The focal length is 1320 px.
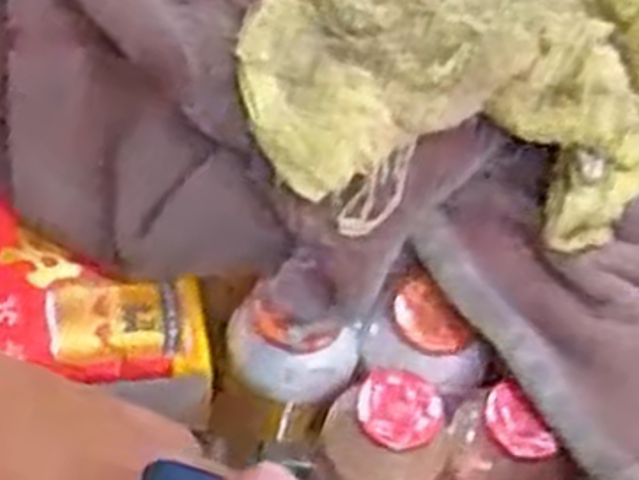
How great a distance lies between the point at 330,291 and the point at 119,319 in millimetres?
83

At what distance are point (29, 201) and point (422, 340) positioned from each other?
159 mm

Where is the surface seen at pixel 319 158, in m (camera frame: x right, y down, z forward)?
(0.000, -0.027, 0.444)

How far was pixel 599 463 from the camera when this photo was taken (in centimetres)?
44.5

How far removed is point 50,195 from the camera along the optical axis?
49.2 cm

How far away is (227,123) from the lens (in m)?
0.462

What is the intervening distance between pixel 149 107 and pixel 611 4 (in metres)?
0.176

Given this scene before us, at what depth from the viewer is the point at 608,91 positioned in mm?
466

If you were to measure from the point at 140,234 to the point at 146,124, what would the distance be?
0.131 ft

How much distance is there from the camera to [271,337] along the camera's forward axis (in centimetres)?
46.9

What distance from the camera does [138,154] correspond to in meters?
0.475

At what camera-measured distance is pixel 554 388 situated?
45.1cm

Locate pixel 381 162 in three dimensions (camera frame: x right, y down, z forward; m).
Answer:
(0.021, -0.026, 0.449)

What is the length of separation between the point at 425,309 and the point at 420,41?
0.092 metres

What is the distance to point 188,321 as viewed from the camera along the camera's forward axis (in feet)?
1.596

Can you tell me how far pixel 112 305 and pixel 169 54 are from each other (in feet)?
0.312

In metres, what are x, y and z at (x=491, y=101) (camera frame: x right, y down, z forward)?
(0.058, -0.047, 0.460)

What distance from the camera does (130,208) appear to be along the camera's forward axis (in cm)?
48.1
